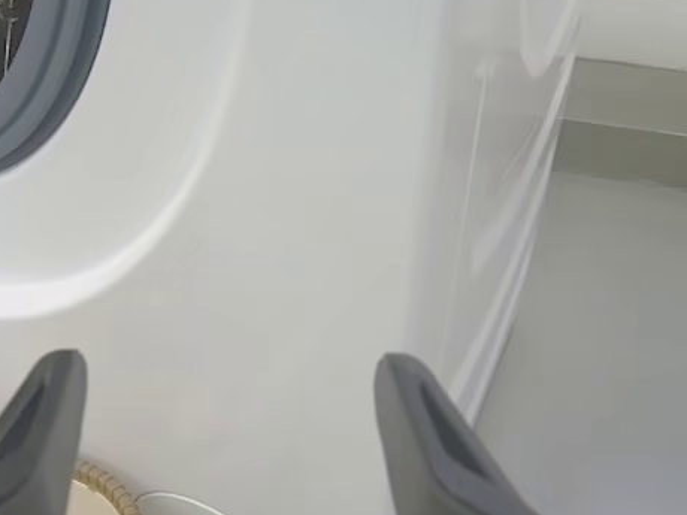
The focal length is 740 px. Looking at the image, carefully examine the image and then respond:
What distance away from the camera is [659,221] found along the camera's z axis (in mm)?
956

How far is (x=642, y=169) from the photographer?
102.9 cm

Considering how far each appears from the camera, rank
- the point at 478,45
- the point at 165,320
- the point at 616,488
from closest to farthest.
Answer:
the point at 478,45
the point at 165,320
the point at 616,488

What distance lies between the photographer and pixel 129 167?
0.319m

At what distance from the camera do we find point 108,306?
0.342m

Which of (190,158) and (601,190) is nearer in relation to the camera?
(190,158)

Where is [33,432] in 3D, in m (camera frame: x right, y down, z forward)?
(-0.037, 0.021, 0.082)

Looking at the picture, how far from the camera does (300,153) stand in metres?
0.263

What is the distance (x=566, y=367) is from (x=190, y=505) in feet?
1.416

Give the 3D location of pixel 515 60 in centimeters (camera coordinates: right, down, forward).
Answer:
(7.1, -8.3, 33.7)

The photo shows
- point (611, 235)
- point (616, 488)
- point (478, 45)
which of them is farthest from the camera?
point (611, 235)

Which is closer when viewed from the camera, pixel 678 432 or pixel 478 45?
pixel 478 45

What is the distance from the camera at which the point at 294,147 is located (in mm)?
263

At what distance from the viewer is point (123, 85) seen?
0.986 feet

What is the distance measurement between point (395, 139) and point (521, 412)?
47.6 centimetres

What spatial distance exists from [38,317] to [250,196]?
16.2cm

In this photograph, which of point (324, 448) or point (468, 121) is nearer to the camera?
point (468, 121)

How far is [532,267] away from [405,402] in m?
0.795

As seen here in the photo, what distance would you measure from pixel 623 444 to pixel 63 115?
531 mm

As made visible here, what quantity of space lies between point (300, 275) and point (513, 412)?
1.417 feet

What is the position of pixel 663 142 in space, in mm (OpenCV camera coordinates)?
(392, -141, 1011)

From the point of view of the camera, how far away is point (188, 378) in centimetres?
34.7

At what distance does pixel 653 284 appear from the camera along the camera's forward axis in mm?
843
